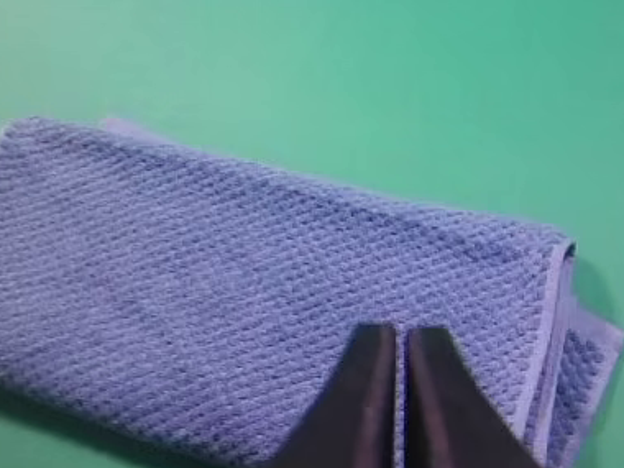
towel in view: Y
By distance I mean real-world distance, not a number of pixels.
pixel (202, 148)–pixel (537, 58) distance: 257 mm
